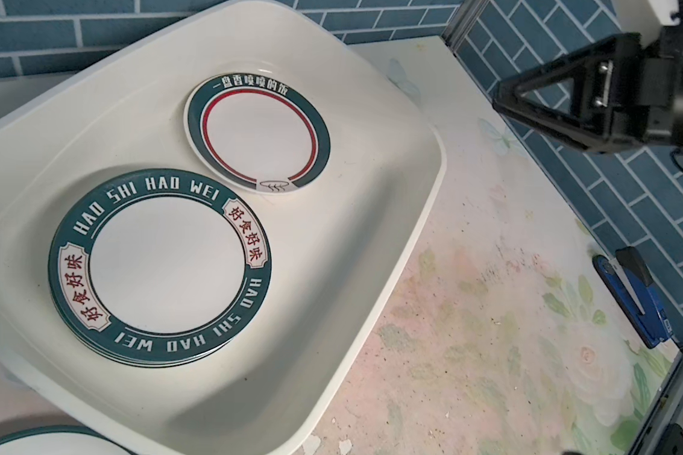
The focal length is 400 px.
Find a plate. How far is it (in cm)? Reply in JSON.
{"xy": [255, 128], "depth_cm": 51.4}
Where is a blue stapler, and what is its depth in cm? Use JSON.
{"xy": [641, 306], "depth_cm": 65.5}
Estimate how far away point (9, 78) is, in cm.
44.8
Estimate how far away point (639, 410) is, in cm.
58.4
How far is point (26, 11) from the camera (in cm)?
40.5
